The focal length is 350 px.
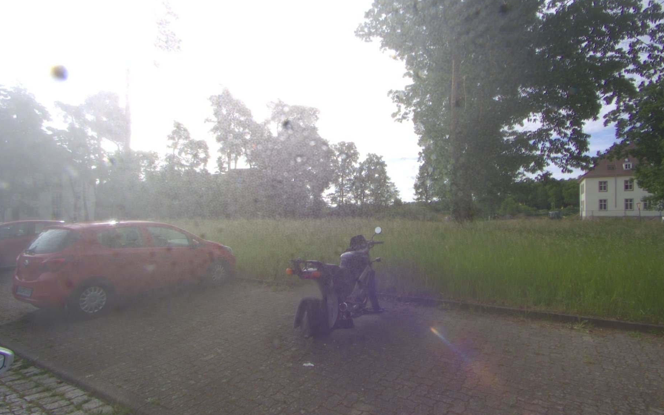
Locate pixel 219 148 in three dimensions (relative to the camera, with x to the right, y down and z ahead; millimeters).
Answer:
(-18257, -9288, 57788)

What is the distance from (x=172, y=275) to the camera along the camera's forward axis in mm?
6654

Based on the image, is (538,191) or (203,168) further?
(203,168)

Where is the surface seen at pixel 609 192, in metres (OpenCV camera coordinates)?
(58.54, -2.94, 75.73)

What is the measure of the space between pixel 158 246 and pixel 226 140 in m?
44.9

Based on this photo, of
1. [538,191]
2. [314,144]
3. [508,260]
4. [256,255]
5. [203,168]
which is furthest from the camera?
[203,168]

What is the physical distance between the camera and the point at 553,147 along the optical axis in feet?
80.9

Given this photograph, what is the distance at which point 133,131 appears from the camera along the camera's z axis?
90.8 feet

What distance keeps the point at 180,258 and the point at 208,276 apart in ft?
2.61

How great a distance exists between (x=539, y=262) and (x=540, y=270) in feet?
2.14

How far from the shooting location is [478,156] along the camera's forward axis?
19612mm

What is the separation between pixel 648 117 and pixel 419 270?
157ft

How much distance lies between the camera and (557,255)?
647cm

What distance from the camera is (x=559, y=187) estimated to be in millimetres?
25850

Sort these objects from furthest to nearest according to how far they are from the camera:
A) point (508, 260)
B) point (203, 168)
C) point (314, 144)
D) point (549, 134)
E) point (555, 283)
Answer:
1. point (203, 168)
2. point (314, 144)
3. point (549, 134)
4. point (508, 260)
5. point (555, 283)

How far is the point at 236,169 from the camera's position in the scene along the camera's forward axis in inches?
2224

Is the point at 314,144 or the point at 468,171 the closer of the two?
the point at 468,171

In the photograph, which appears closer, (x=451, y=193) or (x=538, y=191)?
(x=451, y=193)

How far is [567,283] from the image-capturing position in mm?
5483

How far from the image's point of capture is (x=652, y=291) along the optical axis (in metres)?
5.09

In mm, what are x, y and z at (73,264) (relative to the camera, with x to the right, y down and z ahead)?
(-3914, 829, 5307)

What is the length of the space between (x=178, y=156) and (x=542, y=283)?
265 ft

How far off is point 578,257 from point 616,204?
87.8 meters
